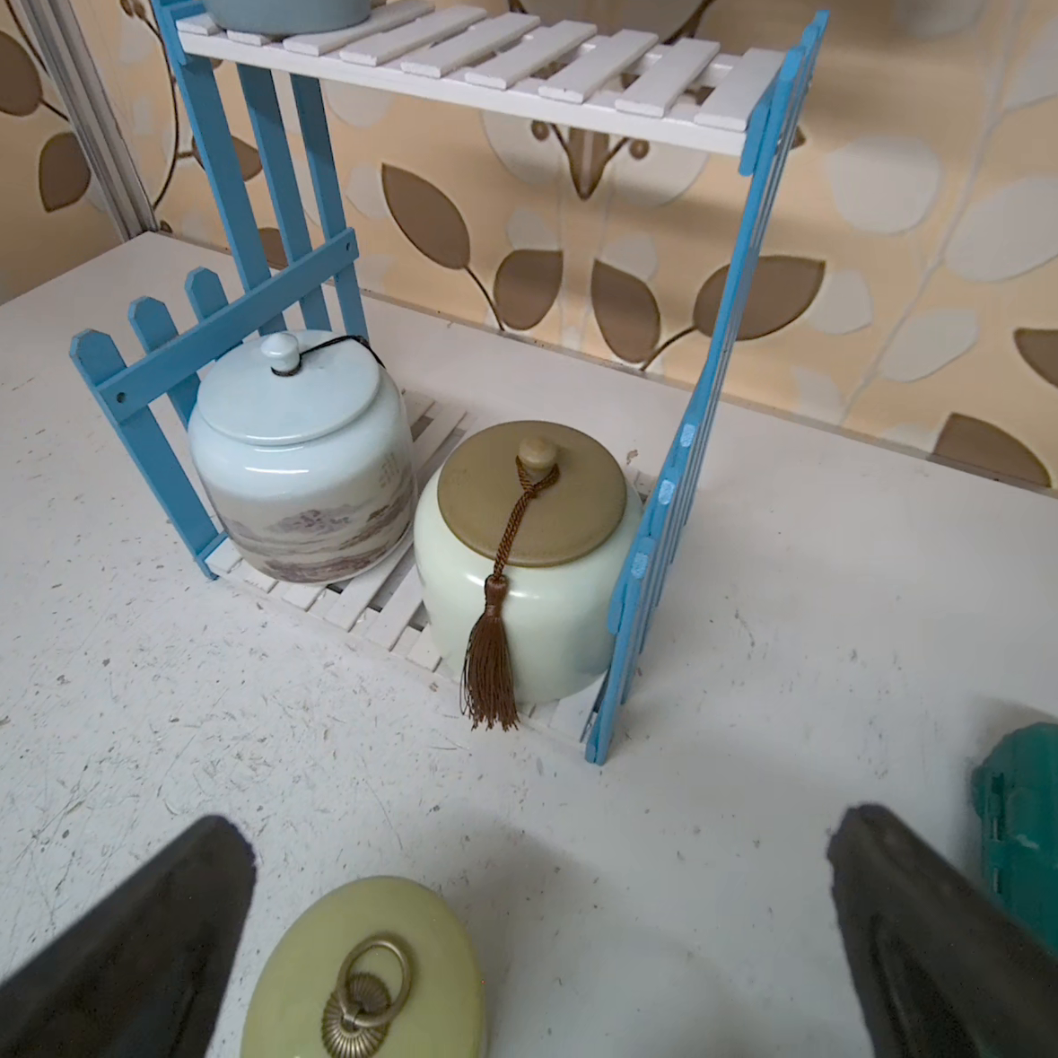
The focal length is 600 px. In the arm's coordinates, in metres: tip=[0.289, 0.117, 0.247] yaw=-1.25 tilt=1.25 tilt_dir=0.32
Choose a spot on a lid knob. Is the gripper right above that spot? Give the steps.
Lid knob: pixel (278, 349)
Spot straight below the gripper: (518, 1047)
Offset right in the picture: about -0.138 m
Offset up in the picture: about 0.253 m
Picture right, in the arm's axes = (cos(yaw), sin(yaw)) = (cos(-1.25), sin(-1.25)) = (0.315, -0.949)
Picture up, in the arm's axes = (-sin(yaw), cos(yaw)) = (0.949, 0.315)
Move = offset right * picture right + offset up * picture up = -0.138 * (0.315, -0.949) + 0.253 * (0.949, 0.315) = (0.197, 0.211) m
Target = tip + move = (0.289, 0.117) + (0.197, 0.211) = (0.486, 0.328) m
Length of the move = sqrt(0.197^2 + 0.211^2) = 0.289 m
Lined up (within 0.02 m)? 0.289 >= 0.02, so no
